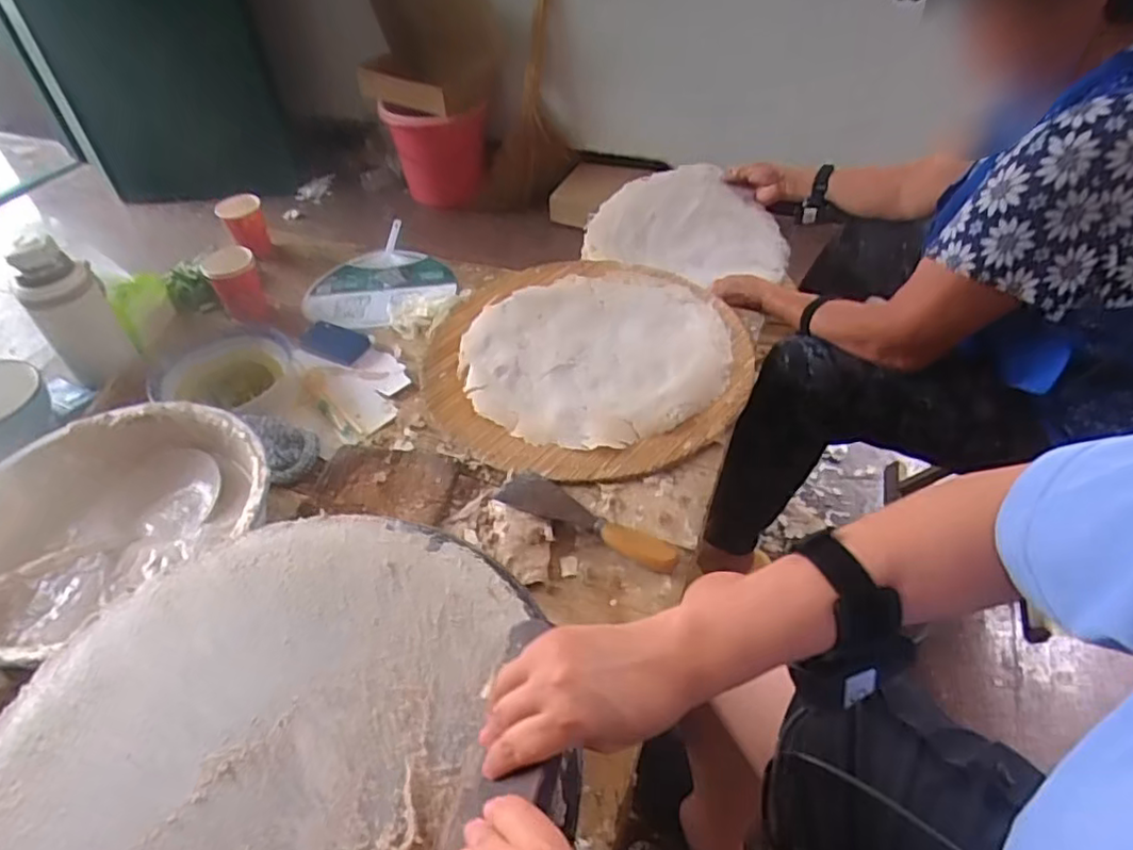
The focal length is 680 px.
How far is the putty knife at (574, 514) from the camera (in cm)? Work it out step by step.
Edge pixels: (504, 481), (679, 561)
Real size parallel to the image plane ≈ 20.4 cm
Apparent size = sqrt((679 - 504)^2 + (561 - 481)^2) = 192 px
Depth = focal length * real size / apparent size = 680 * 20.4 / 192 = 72.2 cm
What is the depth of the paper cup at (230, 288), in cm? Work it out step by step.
Edge pixels: (225, 246), (249, 321)
Real size parallel to the image plane ≈ 12.1 cm
Apparent size = sqrt((249 - 225)^2 + (321 - 246)^2) = 79 px
Depth = focal length * real size / apparent size = 680 * 12.1 / 79 = 104.2 cm
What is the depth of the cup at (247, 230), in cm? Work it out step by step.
Edge pixels: (240, 193), (258, 258)
Real size parallel to the image plane ≈ 11.7 cm
Apparent size = sqrt((258 - 240)^2 + (258 - 193)^2) = 67 px
Depth = focal length * real size / apparent size = 680 * 11.7 / 67 = 118.7 cm
